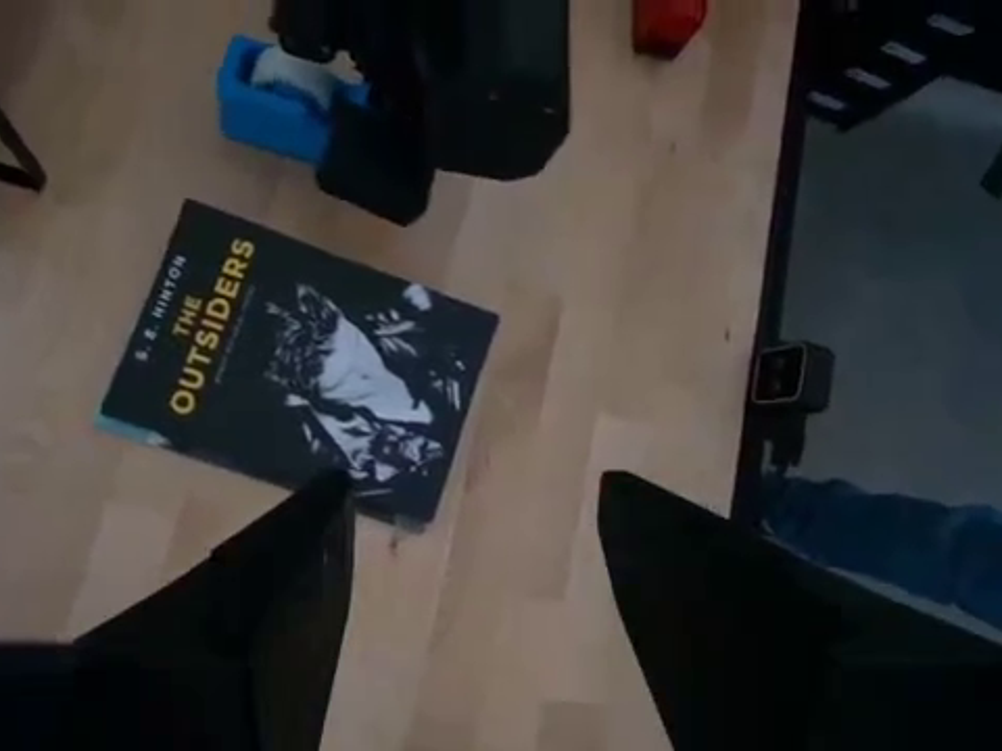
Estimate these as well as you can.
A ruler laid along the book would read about 8 inches.
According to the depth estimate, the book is 17 inches from the camera.
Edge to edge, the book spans 6 inches.
